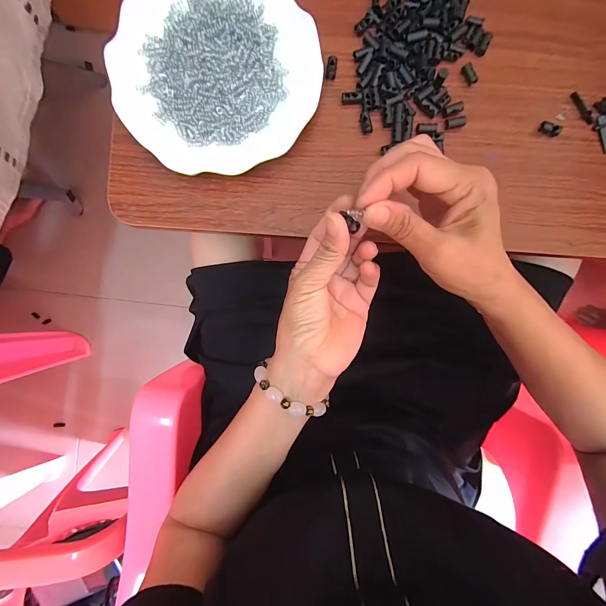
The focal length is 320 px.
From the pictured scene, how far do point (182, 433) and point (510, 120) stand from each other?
1.513 feet

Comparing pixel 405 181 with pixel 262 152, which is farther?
pixel 262 152

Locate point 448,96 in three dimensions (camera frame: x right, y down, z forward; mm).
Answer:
(141, -199, 306)

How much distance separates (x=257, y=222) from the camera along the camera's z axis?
1.011ft

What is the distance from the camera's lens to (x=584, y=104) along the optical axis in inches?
12.20

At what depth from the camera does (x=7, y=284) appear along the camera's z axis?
742 mm

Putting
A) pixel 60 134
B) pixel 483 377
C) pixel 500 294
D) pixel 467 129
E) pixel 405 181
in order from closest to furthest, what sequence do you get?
pixel 405 181
pixel 500 294
pixel 467 129
pixel 483 377
pixel 60 134

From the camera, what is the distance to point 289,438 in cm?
27.2

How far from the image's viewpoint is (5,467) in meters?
0.894

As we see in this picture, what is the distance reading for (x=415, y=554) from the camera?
0.211 metres

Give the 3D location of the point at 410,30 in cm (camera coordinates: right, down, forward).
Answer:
(10.1, -25.6, 29.9)

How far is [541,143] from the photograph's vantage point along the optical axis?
0.314m

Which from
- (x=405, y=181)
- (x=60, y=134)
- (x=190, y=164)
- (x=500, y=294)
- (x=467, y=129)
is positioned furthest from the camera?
(x=60, y=134)

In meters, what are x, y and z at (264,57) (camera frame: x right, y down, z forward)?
(-0.035, -0.229, 0.296)

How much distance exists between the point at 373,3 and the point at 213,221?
26.3cm

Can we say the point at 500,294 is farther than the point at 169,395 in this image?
No

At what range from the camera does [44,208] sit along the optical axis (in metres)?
0.793

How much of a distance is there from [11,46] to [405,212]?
54.4 cm

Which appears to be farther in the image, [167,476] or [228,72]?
[167,476]

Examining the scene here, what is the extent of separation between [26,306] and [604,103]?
109.8 centimetres

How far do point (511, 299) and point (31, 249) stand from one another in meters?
0.991

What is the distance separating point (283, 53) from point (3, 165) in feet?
1.238

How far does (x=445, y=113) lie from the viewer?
307mm
